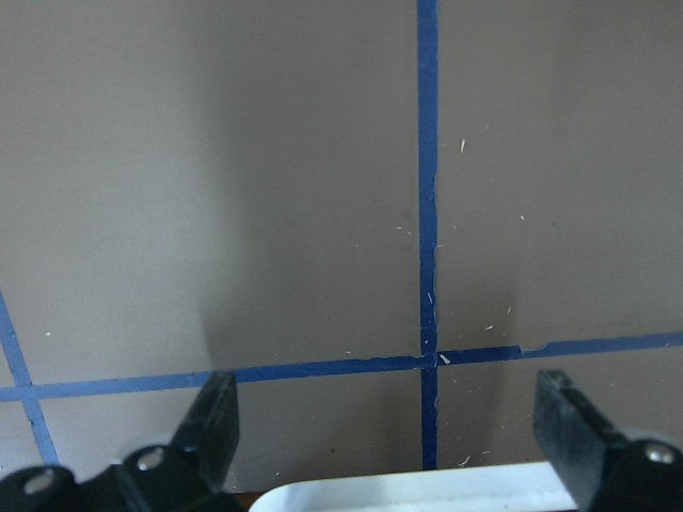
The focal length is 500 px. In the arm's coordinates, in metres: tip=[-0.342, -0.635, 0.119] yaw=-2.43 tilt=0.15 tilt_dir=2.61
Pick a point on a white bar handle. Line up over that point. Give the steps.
White bar handle: at (427, 492)
Where the gripper would land: (364, 251)
Error right in the picture ≈ 0.010 m
Error up in the picture ≈ -0.025 m
Picture right, in the arm's axes = (cos(yaw), sin(yaw)) = (cos(-2.43), sin(-2.43)) = (-0.757, -0.653)
Picture up, in the arm's axes = (-sin(yaw), cos(yaw)) = (0.653, -0.757)
Move = error right × picture right + error up × picture up = 0.010 × (-0.757, -0.653) + (-0.025) × (0.653, -0.757) = (-0.024, 0.012) m
Target = tip + move = (-0.342, -0.635) + (-0.024, 0.012) = (-0.366, -0.623) m
Distance to move = √((-0.024)² + 0.012²) = 0.027 m
Lined up to begin with (within 0.02 m)? 0.027 ≥ 0.02, so no
